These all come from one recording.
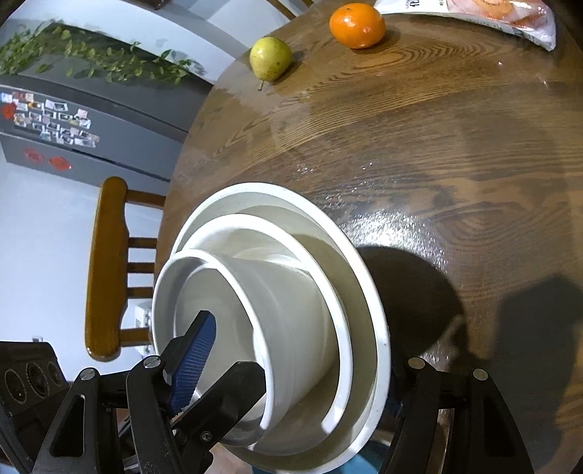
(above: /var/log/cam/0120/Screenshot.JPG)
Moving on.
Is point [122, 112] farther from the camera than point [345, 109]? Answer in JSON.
{"value": true}

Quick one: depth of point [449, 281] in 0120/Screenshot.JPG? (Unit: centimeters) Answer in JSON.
{"value_cm": 11.9}

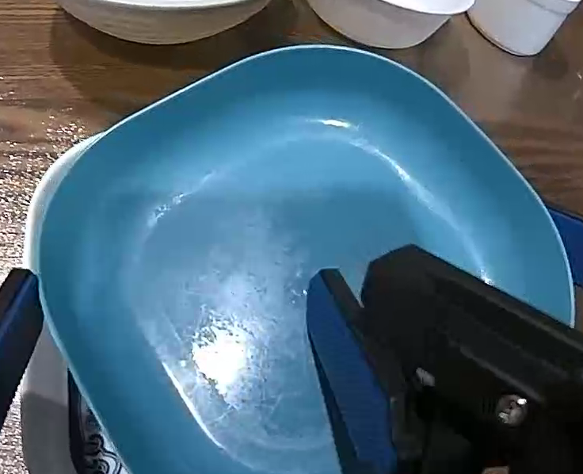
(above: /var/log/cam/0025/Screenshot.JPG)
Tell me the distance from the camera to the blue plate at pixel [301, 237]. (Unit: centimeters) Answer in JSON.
{"value_cm": 13.4}

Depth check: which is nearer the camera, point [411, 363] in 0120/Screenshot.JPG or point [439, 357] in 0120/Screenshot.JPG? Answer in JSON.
{"value": "point [411, 363] in 0120/Screenshot.JPG"}

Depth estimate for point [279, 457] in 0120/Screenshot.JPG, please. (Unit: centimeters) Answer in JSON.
{"value_cm": 7.1}

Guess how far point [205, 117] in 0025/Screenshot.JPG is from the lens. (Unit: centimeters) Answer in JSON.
{"value_cm": 13.6}

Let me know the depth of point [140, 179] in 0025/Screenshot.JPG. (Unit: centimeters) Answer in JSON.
{"value_cm": 13.2}

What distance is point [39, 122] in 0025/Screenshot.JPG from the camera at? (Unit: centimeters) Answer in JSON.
{"value_cm": 18.4}

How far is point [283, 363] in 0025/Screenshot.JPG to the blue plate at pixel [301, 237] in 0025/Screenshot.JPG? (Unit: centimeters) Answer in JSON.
{"value_cm": 3.4}

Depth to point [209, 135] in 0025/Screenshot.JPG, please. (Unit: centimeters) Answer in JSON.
{"value_cm": 13.8}

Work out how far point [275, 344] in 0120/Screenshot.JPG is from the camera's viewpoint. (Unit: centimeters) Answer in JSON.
{"value_cm": 7.4}

